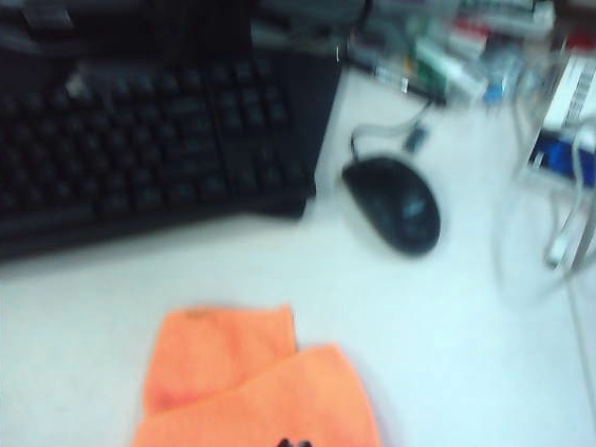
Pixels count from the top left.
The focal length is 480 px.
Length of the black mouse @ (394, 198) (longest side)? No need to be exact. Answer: Approximately 99 millimetres.
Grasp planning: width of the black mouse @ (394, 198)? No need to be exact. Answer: 56 millimetres, roughly.
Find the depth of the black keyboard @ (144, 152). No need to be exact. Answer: That's 380 millimetres.
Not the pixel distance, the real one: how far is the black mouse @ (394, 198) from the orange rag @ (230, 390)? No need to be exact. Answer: Looks like 197 millimetres.
